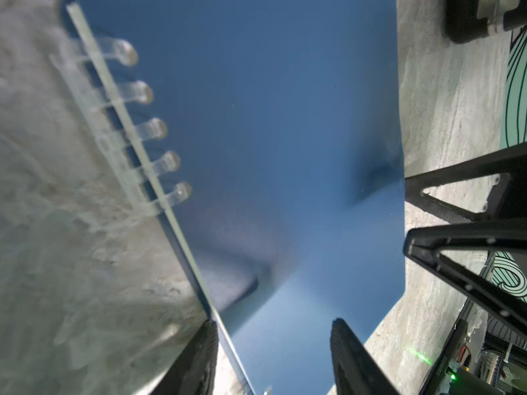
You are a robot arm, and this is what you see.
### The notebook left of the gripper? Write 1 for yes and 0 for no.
1

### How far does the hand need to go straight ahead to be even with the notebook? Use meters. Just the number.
0.030

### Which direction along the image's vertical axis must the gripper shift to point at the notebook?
up

